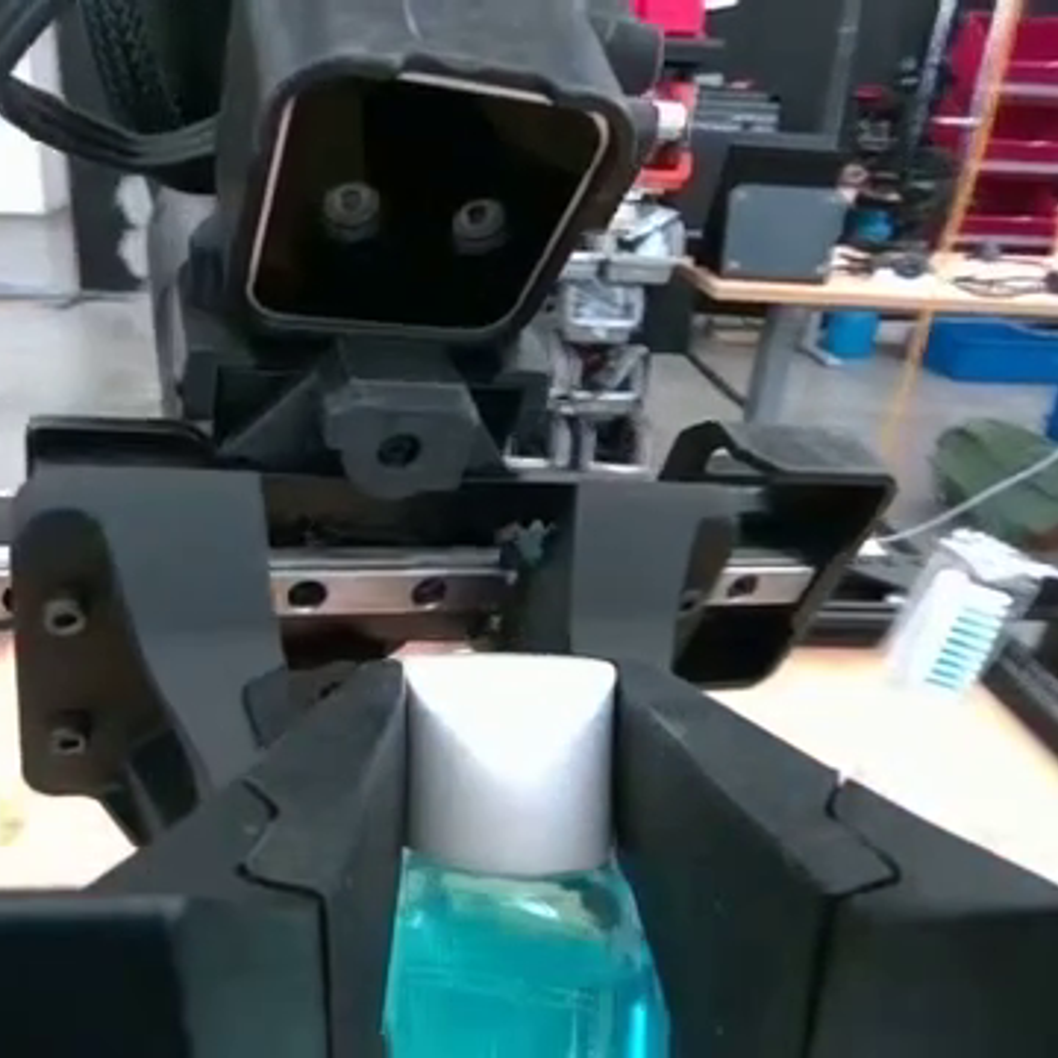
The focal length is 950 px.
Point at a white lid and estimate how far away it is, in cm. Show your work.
Position in the image: (512, 709)
Edge pixels: (509, 656), (509, 874)
Size in the image = 874 - 656 = 218 px
Actual size ~ 2.1 cm
Depth = focal length * actual size / size in the image = 950 * 2.1 / 218 = 9.2 cm
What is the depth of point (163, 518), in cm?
11.6
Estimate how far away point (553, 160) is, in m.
0.128
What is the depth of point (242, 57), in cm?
12.4
